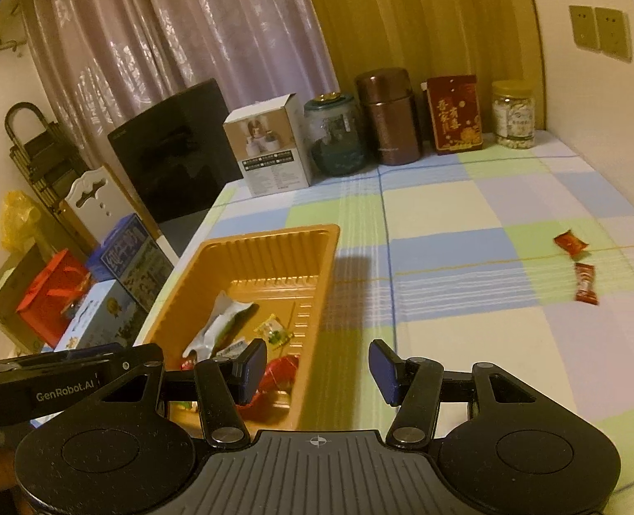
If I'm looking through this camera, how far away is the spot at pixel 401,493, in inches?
Roughly 1.5 inches.
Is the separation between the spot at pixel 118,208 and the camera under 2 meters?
Yes.
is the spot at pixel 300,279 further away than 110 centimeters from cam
No.
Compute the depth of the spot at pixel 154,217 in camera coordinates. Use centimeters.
Roughly 98.2 centimeters.
